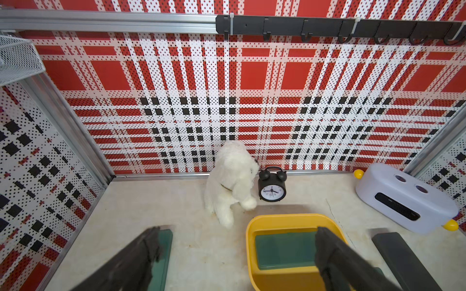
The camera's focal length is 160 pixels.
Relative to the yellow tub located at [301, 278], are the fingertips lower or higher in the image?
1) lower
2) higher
2
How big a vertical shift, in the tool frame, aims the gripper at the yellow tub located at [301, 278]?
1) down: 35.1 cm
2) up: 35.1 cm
1
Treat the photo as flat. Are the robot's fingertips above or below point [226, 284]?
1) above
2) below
1
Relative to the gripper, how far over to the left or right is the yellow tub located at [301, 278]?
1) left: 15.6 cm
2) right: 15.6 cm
2
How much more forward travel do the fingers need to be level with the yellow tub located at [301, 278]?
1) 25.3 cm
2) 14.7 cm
2
